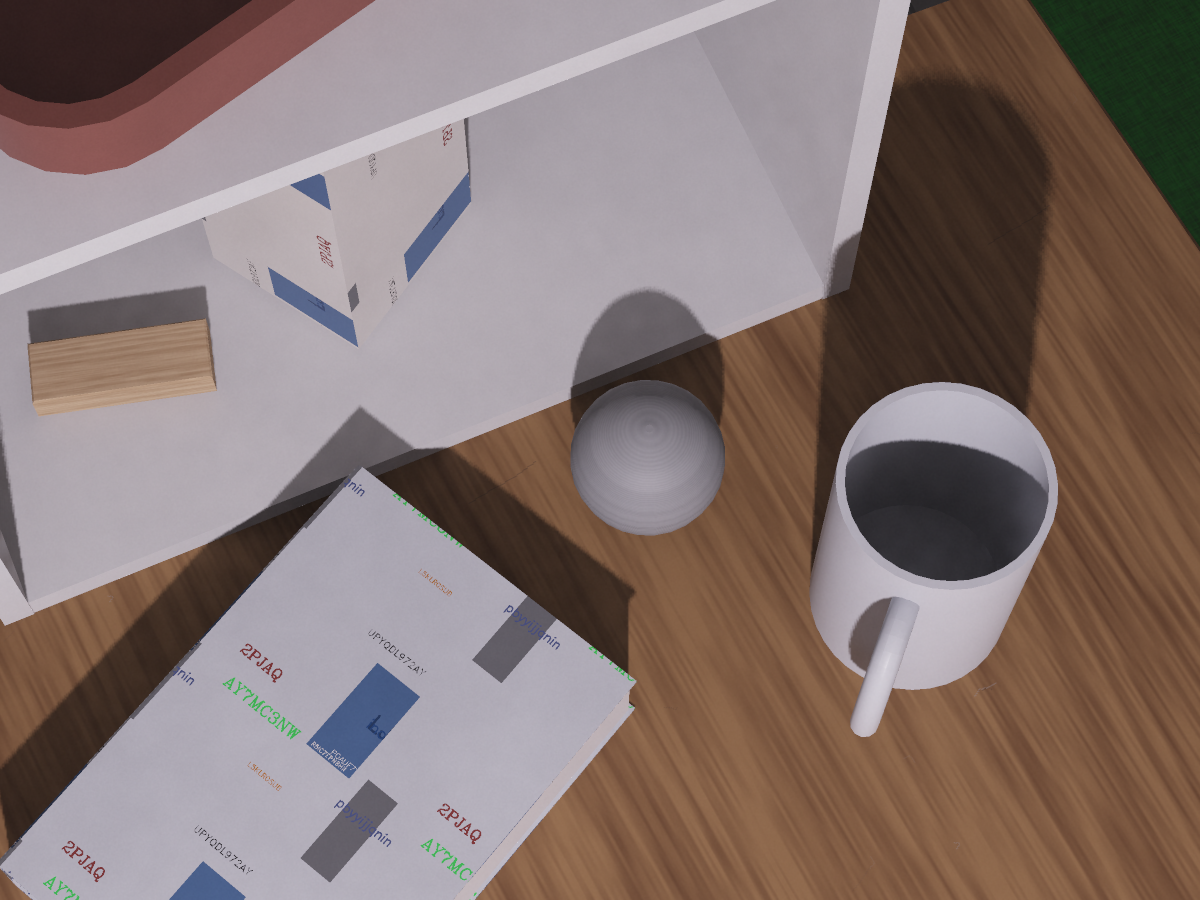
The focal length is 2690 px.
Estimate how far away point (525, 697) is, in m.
0.941
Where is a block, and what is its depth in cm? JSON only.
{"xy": [121, 367], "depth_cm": 99.7}
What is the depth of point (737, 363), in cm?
102.7
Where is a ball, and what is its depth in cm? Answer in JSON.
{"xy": [647, 457], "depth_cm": 95.3}
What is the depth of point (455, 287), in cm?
102.5
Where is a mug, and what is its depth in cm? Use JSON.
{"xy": [934, 519], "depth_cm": 99.9}
